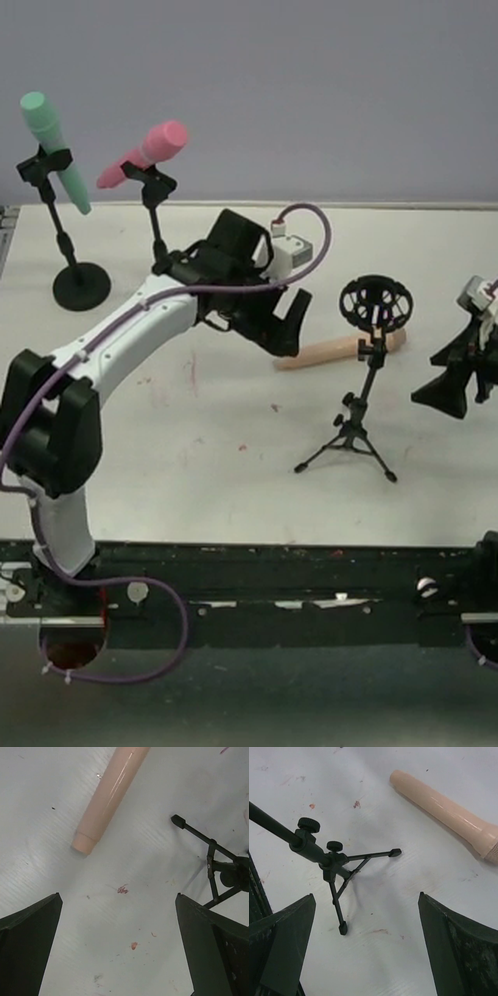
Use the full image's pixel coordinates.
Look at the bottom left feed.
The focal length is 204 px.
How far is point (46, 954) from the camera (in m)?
0.123
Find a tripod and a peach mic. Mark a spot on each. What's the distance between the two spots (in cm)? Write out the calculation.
Tripod: at (229, 869), depth ~ 24.3 cm
Peach mic: at (110, 796), depth ~ 23.8 cm
Offset across the image ~ 16.7 cm
Depth offset = 24.3 - 23.8 = 0.5 cm
Straight-line distance = sqrt(offset across the image**2 + depth offset**2) = sqrt(16.7**2 + 0.5**2) = 16.7 cm
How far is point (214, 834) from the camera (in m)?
0.317
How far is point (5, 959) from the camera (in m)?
0.082
